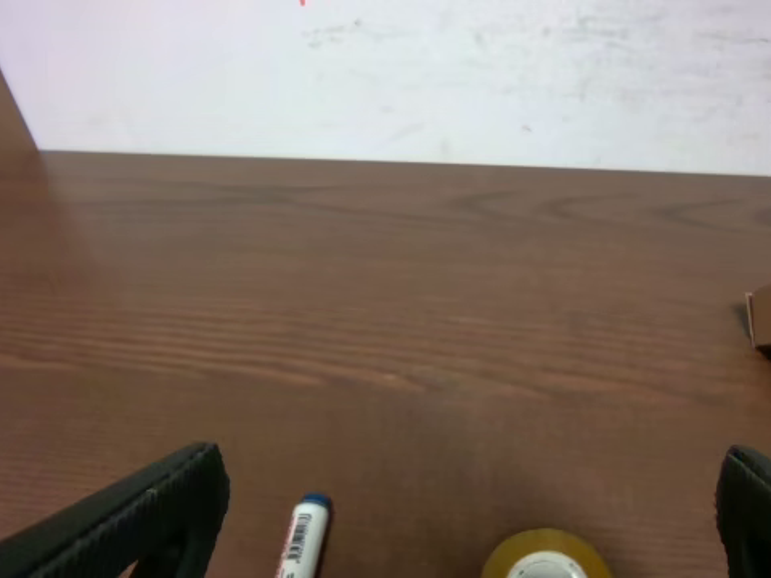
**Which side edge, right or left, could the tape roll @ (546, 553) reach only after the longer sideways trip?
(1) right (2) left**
2

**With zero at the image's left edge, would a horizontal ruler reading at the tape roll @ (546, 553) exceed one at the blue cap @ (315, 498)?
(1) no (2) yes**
2

